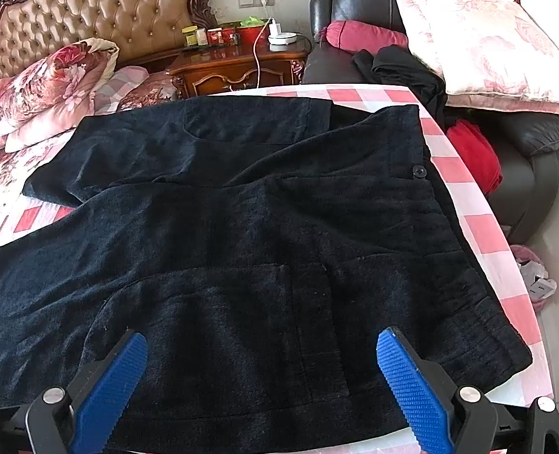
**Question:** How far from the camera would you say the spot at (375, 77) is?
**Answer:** 756 millimetres.

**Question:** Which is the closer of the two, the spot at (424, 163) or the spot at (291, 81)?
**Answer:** The spot at (424, 163).

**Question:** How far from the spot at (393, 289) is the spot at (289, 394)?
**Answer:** 123 millimetres.

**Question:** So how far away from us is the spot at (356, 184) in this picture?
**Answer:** 323 millimetres.

